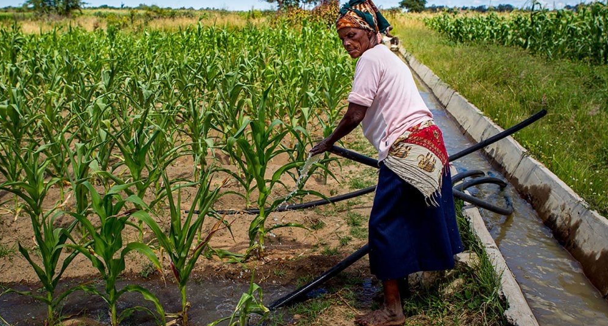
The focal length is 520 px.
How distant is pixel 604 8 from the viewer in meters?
10.5

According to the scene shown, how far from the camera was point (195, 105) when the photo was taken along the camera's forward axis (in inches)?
178

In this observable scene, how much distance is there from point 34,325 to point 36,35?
8.83m

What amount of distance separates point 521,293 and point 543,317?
1.75 ft

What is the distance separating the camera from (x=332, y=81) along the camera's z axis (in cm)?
591

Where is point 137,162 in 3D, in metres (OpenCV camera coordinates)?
(-1.00, 0.00, 3.12)

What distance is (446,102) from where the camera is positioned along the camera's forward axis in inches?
363

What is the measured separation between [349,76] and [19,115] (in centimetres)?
381

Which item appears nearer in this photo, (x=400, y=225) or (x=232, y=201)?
(x=400, y=225)

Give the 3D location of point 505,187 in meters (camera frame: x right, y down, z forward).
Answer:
(1.88, 0.23, 4.85)

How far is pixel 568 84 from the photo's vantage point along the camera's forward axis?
7.61 m

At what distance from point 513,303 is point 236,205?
233 cm

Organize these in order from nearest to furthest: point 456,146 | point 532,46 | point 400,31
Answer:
point 456,146, point 532,46, point 400,31

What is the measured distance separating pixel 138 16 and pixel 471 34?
1542 cm

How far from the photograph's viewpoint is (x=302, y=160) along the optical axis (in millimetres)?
3639

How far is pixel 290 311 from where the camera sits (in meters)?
2.89

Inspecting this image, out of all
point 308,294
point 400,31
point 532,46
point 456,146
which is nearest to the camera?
point 308,294

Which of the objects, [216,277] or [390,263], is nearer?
[390,263]

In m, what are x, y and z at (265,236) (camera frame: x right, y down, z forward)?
(-0.28, 0.54, 3.77)

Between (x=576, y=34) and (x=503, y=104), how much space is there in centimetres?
506

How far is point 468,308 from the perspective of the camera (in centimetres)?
273

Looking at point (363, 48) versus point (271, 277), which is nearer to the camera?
point (363, 48)

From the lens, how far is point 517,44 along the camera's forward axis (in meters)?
13.1
